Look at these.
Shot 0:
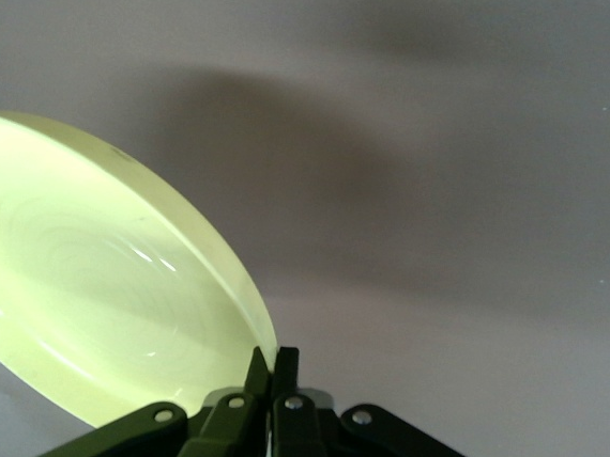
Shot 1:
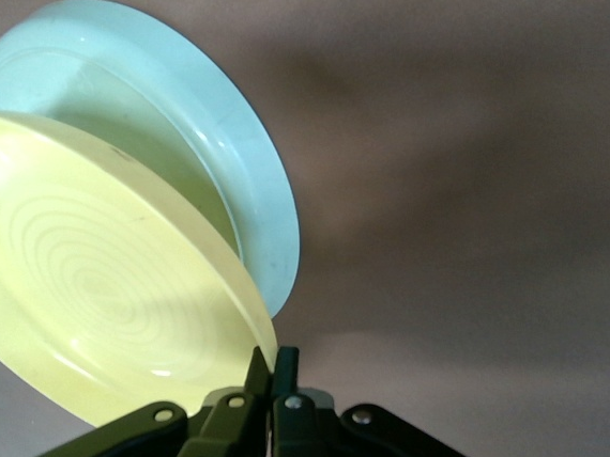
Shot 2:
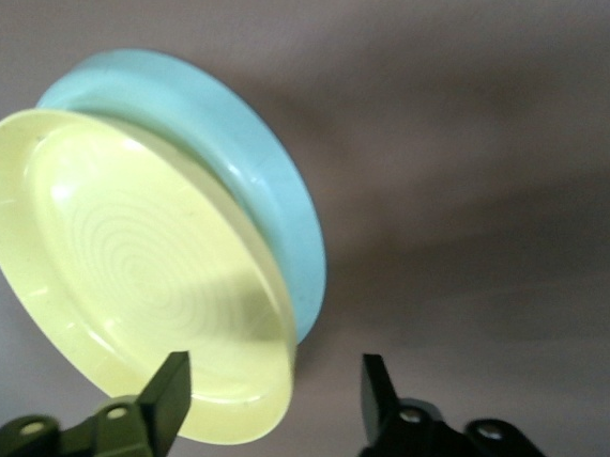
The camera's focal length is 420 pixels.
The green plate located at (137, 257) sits 0.213 m from the camera.
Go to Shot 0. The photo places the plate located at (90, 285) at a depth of 0.180 m.
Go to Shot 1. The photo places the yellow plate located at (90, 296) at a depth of 0.182 m.
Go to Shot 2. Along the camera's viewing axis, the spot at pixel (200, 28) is 0.164 m out.
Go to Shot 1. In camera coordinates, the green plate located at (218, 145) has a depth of 0.154 m.
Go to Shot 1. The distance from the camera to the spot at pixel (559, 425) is 0.172 m.
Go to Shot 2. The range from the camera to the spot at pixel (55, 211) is 0.225 m.
